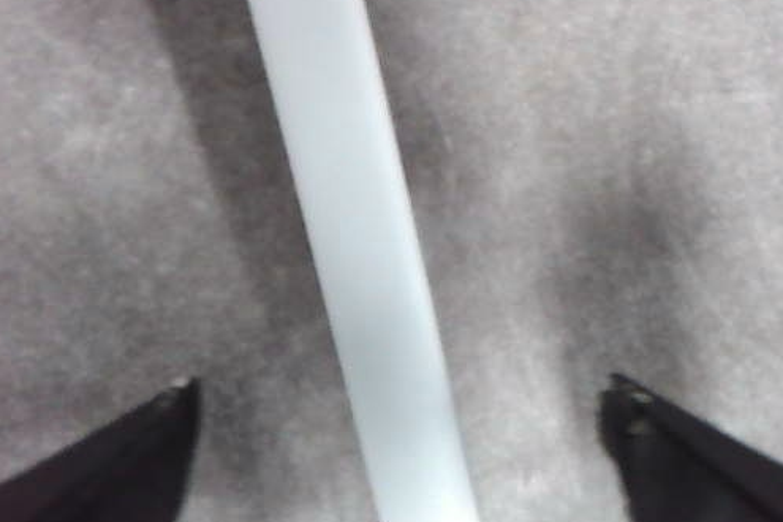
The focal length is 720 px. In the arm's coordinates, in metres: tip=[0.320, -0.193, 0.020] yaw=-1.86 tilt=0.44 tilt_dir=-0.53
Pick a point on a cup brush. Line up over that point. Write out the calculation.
Cup brush: pixel (358, 255)
Going straight down, the gripper lands at: (402, 401)
Error right in the image ≈ -0.009 m
Error up in the image ≈ 0.026 m
Image right, in the arm's axes = (cos(yaw), sin(yaw)) = (cos(-1.86), sin(-1.86)) = (-0.285, -0.958)
Image up, in the arm's axes = (-sin(yaw), cos(yaw)) = (0.958, -0.285)
Move = error right × image right + error up × image up = -0.009 × (-0.285, -0.958) + 0.026 × (0.958, -0.285) = (0.027, 0.001) m
Goal = tip + move = (0.320, -0.193) + (0.027, 0.001) = (0.347, -0.192) m
Length of the move = √(0.027² + 0.001²) = 0.027 m
Lined up to begin with (within 0.02 m)? 0.027 ≥ 0.02, so no
